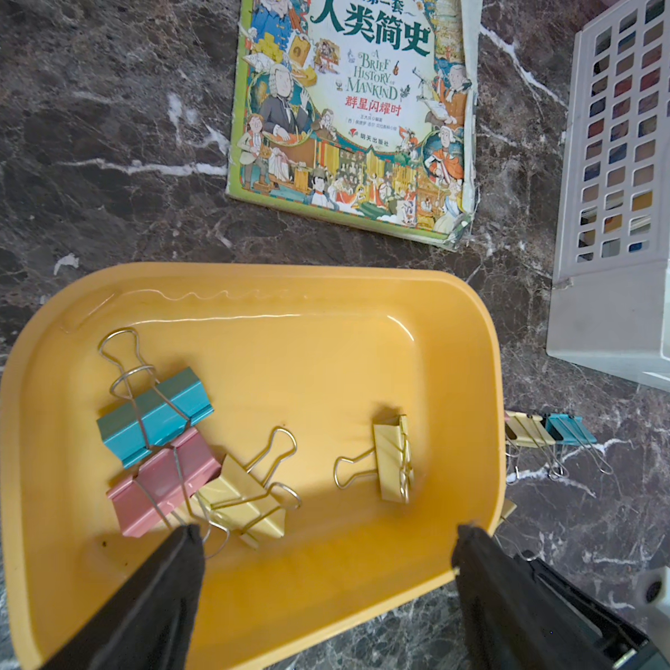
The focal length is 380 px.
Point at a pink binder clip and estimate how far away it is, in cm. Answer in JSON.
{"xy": [156, 482], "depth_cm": 18.9}
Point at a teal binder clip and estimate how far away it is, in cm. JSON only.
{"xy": [159, 412], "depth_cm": 18.8}
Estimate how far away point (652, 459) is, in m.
0.439
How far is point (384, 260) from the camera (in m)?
0.276
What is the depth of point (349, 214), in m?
0.254
